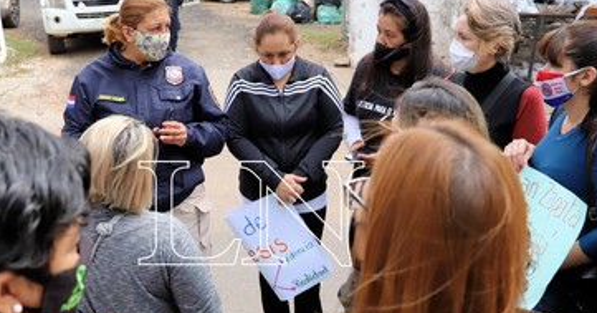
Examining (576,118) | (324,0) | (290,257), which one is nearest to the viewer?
(576,118)

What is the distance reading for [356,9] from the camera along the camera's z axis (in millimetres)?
8739

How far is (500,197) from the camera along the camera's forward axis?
1.08m

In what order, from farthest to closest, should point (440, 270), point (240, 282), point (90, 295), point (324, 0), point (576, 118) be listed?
point (324, 0), point (240, 282), point (576, 118), point (90, 295), point (440, 270)

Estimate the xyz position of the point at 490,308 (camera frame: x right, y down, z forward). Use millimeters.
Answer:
(330, 263, 1123)

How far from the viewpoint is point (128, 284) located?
6.36 feet

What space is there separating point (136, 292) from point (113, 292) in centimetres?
7

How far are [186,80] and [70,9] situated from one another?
7.73 metres

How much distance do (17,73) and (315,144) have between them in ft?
24.1

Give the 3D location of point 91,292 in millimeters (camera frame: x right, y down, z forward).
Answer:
(-650, 427, 1943)

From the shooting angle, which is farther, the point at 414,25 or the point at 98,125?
the point at 414,25

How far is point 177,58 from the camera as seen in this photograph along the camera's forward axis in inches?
120

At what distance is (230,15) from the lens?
14.3 meters

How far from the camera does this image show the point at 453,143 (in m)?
1.09

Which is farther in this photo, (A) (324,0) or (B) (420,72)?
(A) (324,0)

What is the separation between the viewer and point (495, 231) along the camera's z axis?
3.53ft

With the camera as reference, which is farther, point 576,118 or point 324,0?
point 324,0

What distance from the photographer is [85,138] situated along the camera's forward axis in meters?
2.00

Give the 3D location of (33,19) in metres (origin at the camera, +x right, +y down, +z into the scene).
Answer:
(-6.15, -3.19, 14.14)

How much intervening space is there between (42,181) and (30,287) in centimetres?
18

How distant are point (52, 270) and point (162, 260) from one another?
36.1 inches

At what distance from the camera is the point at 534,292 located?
7.10 ft

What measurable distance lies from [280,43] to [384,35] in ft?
1.60
